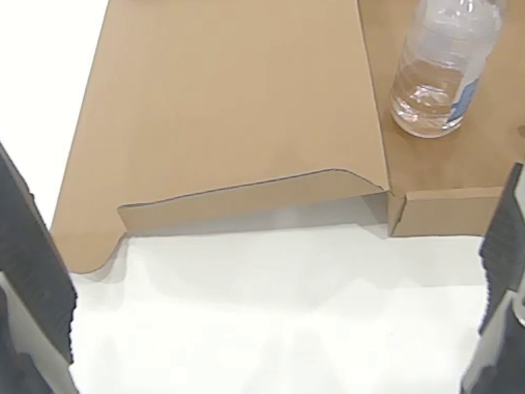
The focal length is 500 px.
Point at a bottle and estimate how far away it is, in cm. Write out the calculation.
Pixel: (460, 13)
Edges: (414, 18), (494, 43)
Size in pixels = √((494 − 414)² + (43 − 18)²) = 84 px
Actual size ≈ 5.7 cm
Depth = focal length × actual size ÷ size in pixels = 500 × 5.7 ÷ 84 = 33.9 cm
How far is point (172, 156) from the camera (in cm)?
41.7
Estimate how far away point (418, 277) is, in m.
0.371
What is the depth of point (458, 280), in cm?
36.9
